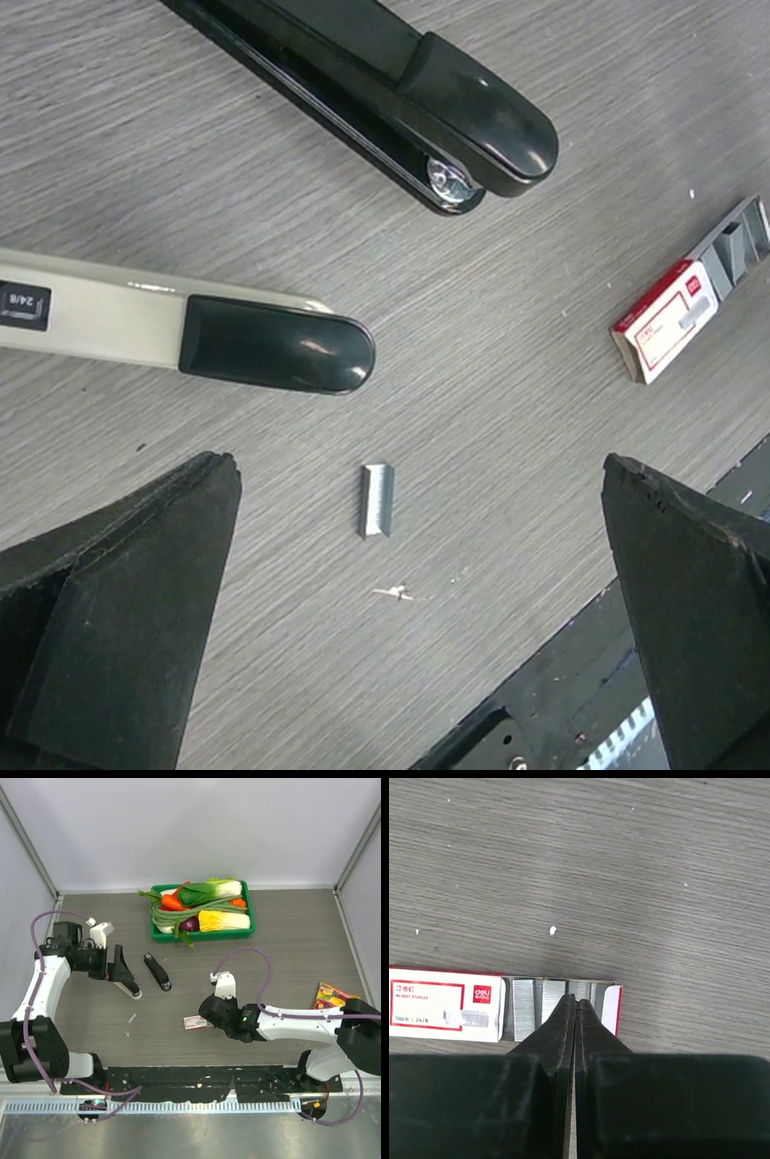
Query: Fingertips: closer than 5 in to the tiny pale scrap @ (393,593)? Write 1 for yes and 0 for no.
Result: 0
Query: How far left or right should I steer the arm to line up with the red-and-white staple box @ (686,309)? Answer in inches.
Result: 6.0 to the right
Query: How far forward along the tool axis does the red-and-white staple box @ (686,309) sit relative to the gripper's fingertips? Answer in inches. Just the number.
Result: 7.3
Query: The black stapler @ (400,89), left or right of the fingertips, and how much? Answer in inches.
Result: 0.2 to the left
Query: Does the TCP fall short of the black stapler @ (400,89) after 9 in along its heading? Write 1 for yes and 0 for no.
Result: 0
